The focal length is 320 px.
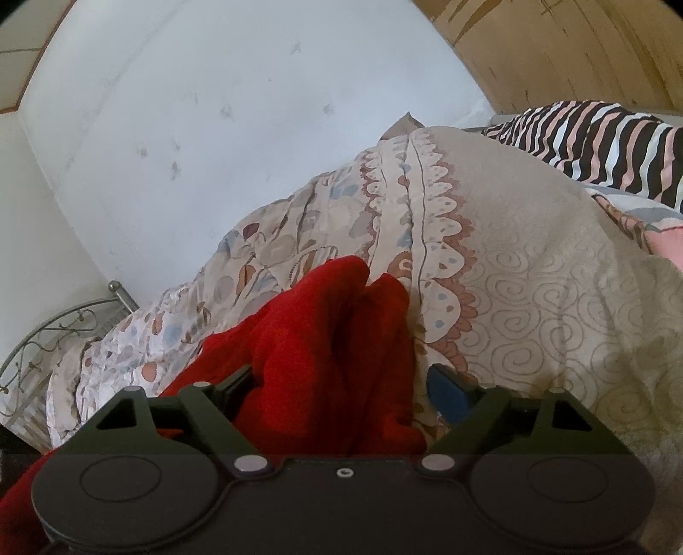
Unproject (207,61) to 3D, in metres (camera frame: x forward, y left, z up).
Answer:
(1.104, 0.654, 1.105)

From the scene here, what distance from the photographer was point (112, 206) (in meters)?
1.50

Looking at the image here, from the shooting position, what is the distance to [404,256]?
0.872ft

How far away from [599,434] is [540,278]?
0.359ft

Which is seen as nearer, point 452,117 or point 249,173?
point 452,117

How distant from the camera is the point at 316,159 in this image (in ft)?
4.29

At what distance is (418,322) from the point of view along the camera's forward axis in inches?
7.00

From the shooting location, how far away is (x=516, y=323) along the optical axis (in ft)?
0.42

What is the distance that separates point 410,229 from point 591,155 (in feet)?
0.78

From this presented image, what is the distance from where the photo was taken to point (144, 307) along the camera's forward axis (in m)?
0.83

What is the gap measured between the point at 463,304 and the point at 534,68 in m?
0.89

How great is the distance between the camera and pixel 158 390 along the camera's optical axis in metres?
0.48

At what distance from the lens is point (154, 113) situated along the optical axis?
1234 millimetres

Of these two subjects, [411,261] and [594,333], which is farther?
[411,261]

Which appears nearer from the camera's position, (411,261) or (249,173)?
(411,261)

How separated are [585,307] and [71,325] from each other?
2.09 m

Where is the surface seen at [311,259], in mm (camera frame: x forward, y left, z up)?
(442, 47, 49)

